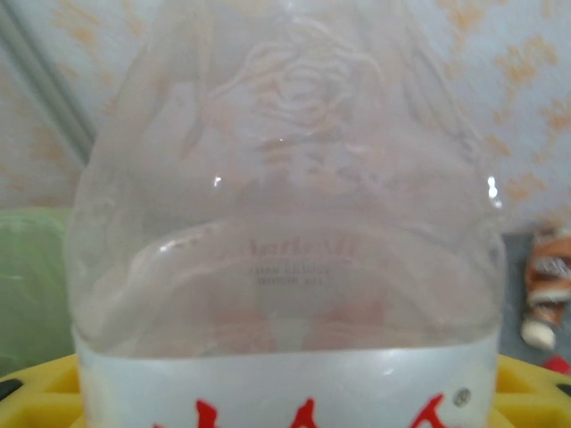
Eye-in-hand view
### Tell me the distance from the viewpoint to point x=510, y=241. In centimetres, please. A rough figure will do. Use a full sentence.
Point x=510, y=241 appears at a camera distance of 56 cm.

### How far does the camera sit from point x=16, y=111, in centimetres? A rough figure will do. Use a full sentence.
From the viewpoint of this photo, point x=16, y=111 is 44 cm away.

### Who's farther from the camera here, point x=516, y=85 or point x=54, y=190? Use a full sentence.
In this photo, of point x=516, y=85 and point x=54, y=190, the more distant one is point x=54, y=190.

### What distance is point x=45, y=147 from the camera at, in centimetres? A rough figure will do. Use a full sentence.
The distance from the camera to point x=45, y=147 comes out to 48 cm.

### Quick one: point x=482, y=374 or point x=557, y=237, which is farther out from the camera? Use a full sentence.
Between point x=557, y=237 and point x=482, y=374, the object deeper in the scene is point x=557, y=237.

### Point x=557, y=237 and point x=516, y=85: distance, in centimetres? A rough figure will do. Use a full sentence.
As the crow flies, point x=557, y=237 to point x=516, y=85 is 23 cm.

### how far is it point x=482, y=374 to point x=16, y=111
In centimetres, please. A rough figure will do. Use a full sentence.
The estimated distance from point x=16, y=111 to point x=482, y=374 is 55 cm.

